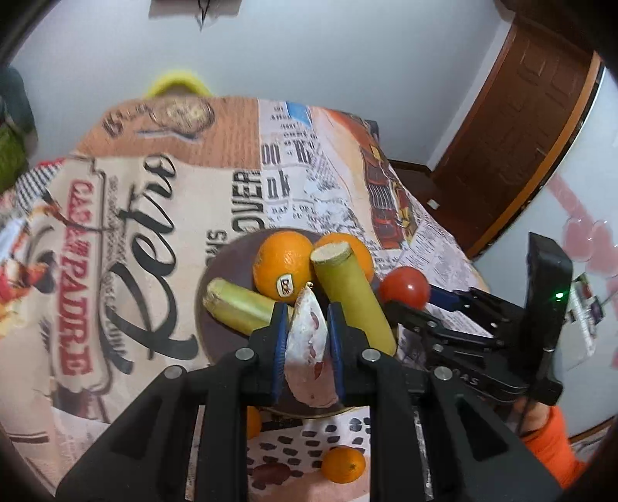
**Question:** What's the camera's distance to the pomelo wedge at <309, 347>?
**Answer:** Around 9.7 centimetres.

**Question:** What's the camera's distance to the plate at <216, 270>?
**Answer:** Around 20.1 centimetres.

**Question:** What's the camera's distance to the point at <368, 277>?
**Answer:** Around 21.8 centimetres.

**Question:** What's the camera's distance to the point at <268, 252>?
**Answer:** Around 18.8 centimetres.

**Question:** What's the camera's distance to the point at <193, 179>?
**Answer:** Around 28.8 centimetres.

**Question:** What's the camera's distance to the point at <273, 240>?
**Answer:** Around 19.2 centimetres.

